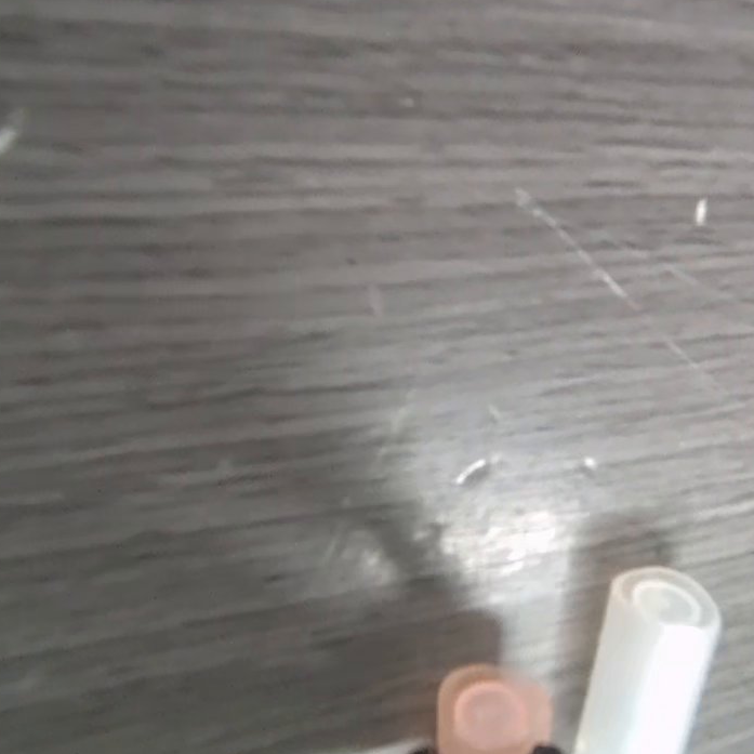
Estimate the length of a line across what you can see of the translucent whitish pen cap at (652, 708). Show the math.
Real size: about 1.5 cm
Endpoints: (587, 693), (693, 718)
Size in the image = sqrt((693 - 587)^2 + (718 - 693)^2) = 109 px
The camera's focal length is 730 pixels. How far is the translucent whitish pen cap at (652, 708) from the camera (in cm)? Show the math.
Distance from the camera = focal length * real size / size in the image = 730 * 1.5 / 109 = 10.0 cm
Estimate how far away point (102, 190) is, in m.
0.068
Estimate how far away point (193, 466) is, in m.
0.079
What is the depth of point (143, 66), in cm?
6.6
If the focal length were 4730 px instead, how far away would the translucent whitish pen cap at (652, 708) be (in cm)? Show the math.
Distance from the camera = focal length * real size / size in the image = 4730 * 1.5 / 109 = 65.1 cm
